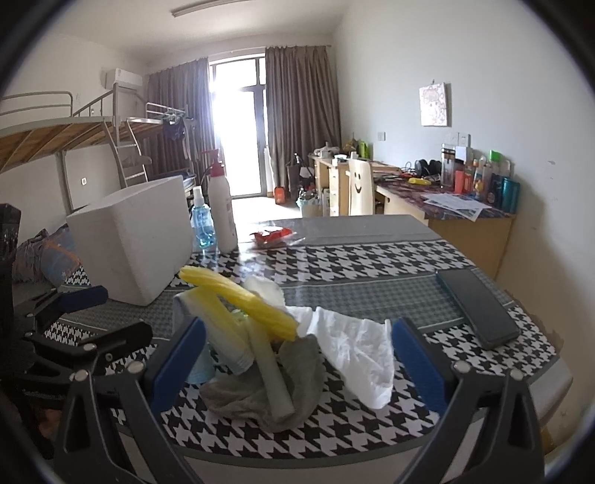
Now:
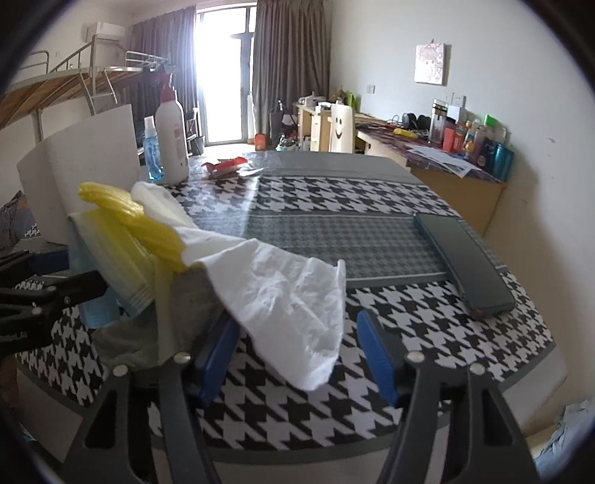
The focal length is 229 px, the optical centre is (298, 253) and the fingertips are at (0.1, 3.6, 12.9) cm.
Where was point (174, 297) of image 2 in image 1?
[283, 358]
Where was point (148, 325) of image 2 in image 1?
[247, 378]
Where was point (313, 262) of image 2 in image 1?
[366, 322]
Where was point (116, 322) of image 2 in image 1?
[218, 378]
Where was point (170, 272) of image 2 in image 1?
[266, 337]
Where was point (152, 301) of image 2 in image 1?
[253, 360]
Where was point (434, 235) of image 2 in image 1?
[453, 288]
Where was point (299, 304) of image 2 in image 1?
[361, 354]
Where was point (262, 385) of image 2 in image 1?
[344, 411]
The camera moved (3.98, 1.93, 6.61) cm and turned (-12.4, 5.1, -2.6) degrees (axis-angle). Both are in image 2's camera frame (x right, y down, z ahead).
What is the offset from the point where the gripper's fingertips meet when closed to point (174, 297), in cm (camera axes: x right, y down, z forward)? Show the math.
Same point in image 1: (283, 358)
Lens distortion: too large to triangulate
Depth by eye ≈ 11.8 cm
Right of the camera ≈ -7.2 cm
Down from the camera ≈ 2.6 cm
From the fingertips = (right, down, depth) - fingertips = (-7.2, 2.6, 11.8) - (0.1, 3.6, 12.9) = (-7.3, -1.0, -1.1) cm
Between the fingers? no
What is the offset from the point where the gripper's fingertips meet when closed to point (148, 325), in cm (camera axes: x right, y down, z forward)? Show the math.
Same point in image 1: (247, 378)
Lens distortion: too large to triangulate
Depth by eye ≈ 12.9 cm
Right of the camera ≈ -10.5 cm
Down from the camera ≈ 5.0 cm
From the fingertips = (right, down, depth) - fingertips = (-10.5, 5.0, 12.9) - (0.1, 3.6, 12.9) = (-10.6, 1.4, 0.0) cm
Between the fingers? no
